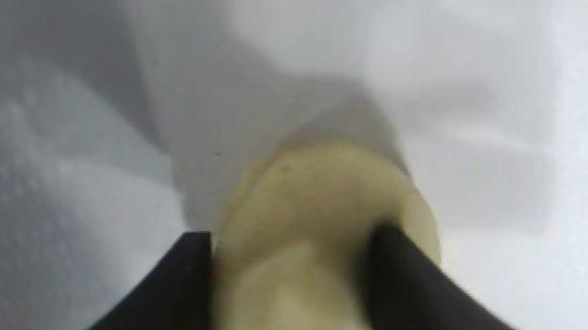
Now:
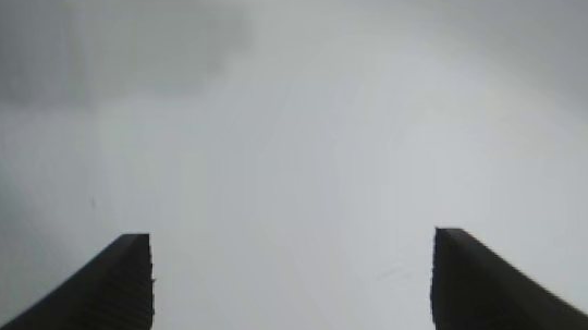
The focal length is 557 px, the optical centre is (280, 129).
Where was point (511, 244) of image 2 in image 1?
out of view
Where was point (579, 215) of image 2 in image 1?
out of view
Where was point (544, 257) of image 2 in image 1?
out of view
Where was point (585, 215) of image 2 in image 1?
out of view
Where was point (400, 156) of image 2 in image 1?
out of view
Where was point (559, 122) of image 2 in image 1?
out of view
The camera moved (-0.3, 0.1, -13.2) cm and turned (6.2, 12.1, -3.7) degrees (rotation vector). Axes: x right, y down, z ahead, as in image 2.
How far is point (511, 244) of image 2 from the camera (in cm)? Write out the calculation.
In image 1: out of view, so can't triangulate
Depth ≈ 26.9 cm
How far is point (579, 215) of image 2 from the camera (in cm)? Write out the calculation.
In image 1: out of view, so can't triangulate
Depth ≈ 26.9 cm
